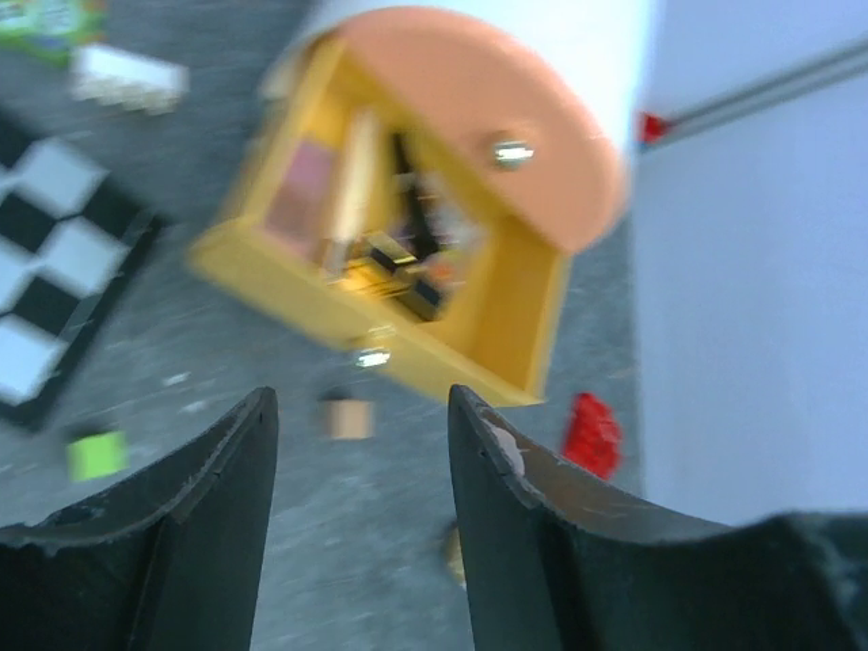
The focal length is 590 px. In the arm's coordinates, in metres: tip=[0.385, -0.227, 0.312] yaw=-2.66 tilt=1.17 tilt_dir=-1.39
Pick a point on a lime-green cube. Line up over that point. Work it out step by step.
Lime-green cube: at (98, 453)
Where the gripper would land: (104, 427)
Gap right in the picture ≈ -0.008 m
Gap up in the picture ≈ -0.017 m
Picture right, in the arm's axes = (cos(yaw), sin(yaw)) = (cos(-2.66), sin(-2.66)) = (-0.886, -0.463)
Picture up, in the arm's axes = (-sin(yaw), cos(yaw)) = (0.463, -0.886)
Move = gap right × picture right + gap up × picture up = -0.008 × (-0.886, -0.463) + (-0.017) × (0.463, -0.886) = (-0.001, 0.019) m
Goal = tip + move = (0.385, -0.227) + (-0.001, 0.019) = (0.384, -0.208) m
Length of the move = √((-0.001)² + 0.019²) = 0.019 m
Lined up to begin with (within 0.02 m)? 0.019 < 0.02, so yes
